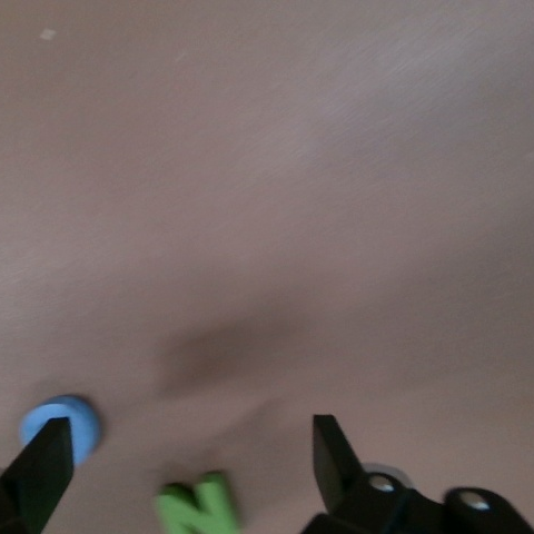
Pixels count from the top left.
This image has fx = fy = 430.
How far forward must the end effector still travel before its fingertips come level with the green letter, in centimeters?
2.4 centimeters
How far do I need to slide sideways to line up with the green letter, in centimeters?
right 0.4 centimeters
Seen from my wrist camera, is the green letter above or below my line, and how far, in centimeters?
down 5.3 centimeters
